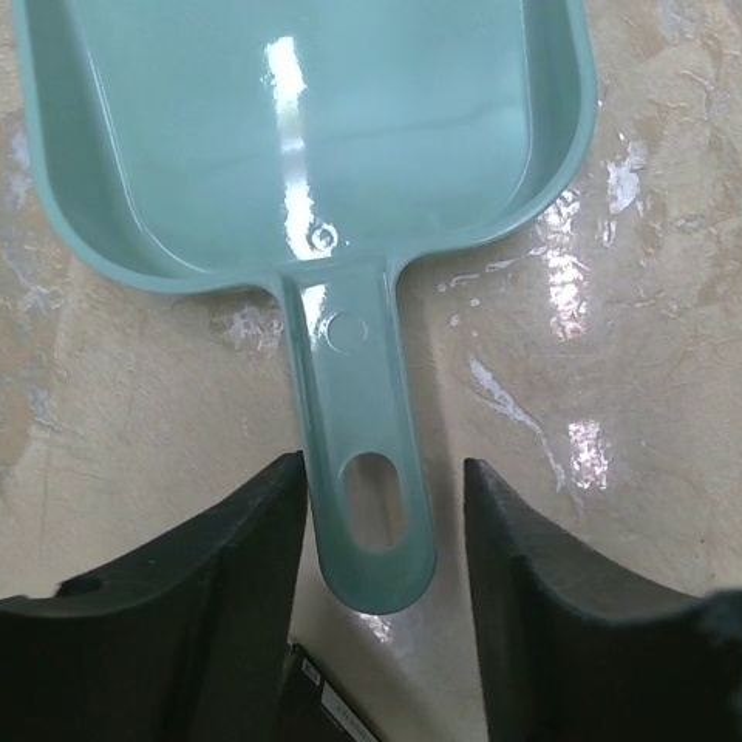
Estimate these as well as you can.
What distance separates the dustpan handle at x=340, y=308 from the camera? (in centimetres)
about 14 cm
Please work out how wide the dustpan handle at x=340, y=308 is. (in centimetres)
about 3 cm
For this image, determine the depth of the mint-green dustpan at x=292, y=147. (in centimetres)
about 17 cm
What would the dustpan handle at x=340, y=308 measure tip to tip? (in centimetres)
about 8 cm
